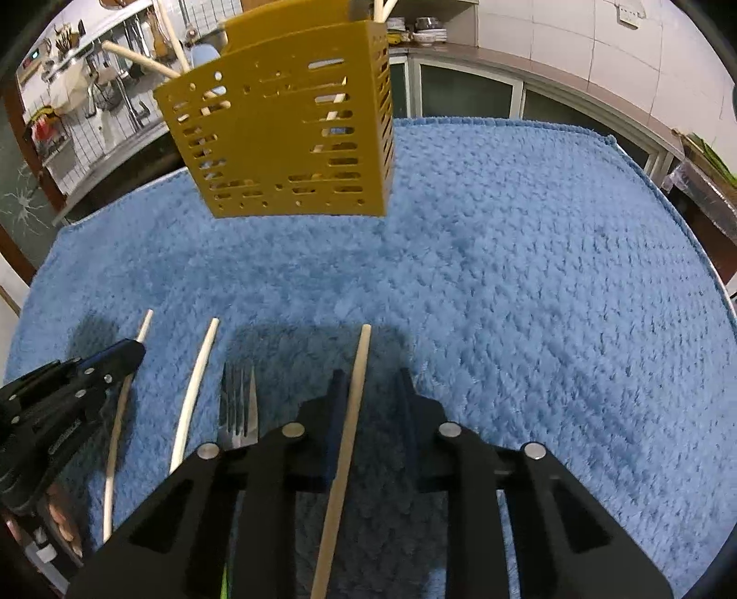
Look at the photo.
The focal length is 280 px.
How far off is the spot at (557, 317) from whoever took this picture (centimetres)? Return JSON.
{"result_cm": 13.4}
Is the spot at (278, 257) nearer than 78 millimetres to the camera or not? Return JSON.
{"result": false}
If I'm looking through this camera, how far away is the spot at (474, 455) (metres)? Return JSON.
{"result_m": 0.064}
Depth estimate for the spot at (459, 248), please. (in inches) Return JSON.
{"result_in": 6.6}
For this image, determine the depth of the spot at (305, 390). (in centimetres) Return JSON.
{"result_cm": 12.7}
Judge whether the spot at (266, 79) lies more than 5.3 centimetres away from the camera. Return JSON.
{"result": true}
